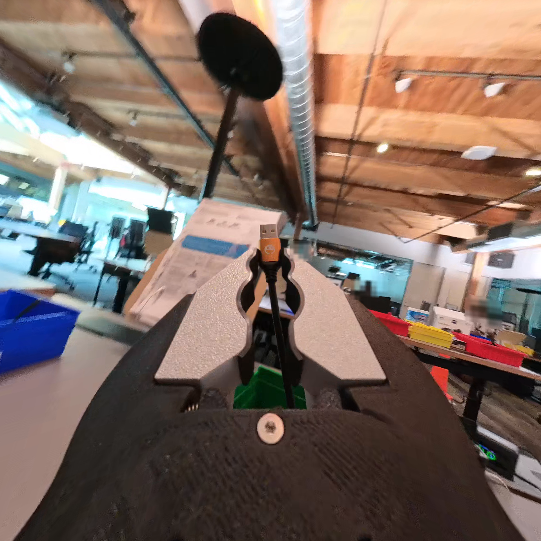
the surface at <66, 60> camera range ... 3.41 meters
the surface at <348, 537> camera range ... 0.04 meters
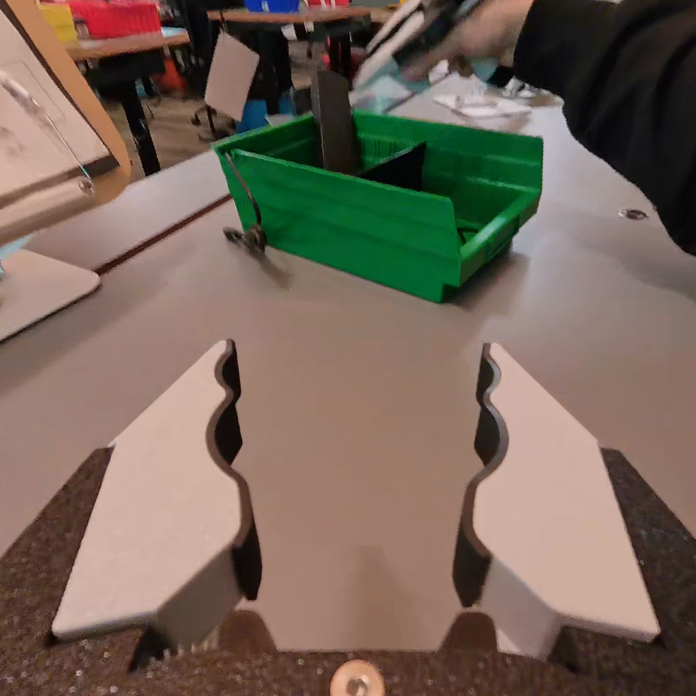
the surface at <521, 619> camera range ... 0.06 meters
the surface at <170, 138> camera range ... 3.74 meters
